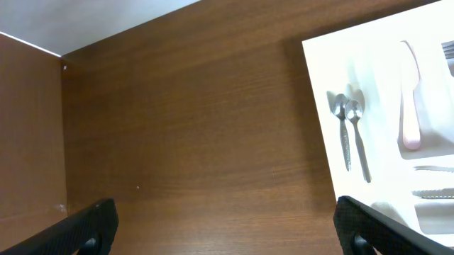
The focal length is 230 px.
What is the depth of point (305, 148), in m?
0.415
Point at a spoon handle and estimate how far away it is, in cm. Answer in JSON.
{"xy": [366, 173], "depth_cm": 37.9}
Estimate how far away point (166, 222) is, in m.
0.490
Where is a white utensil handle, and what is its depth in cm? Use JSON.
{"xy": [410, 127], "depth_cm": 36.5}
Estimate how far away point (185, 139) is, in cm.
49.5
